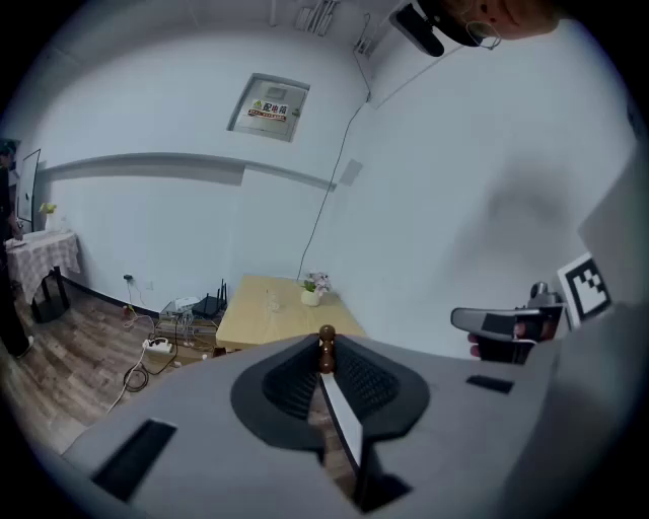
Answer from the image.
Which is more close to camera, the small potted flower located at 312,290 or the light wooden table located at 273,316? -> The light wooden table
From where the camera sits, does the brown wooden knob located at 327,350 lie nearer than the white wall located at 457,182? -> Yes
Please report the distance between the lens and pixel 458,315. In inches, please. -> About 5.7 inches
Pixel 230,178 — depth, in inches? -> About 37.3 inches
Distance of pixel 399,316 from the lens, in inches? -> About 21.4 inches
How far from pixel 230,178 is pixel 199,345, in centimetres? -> About 125.4 centimetres
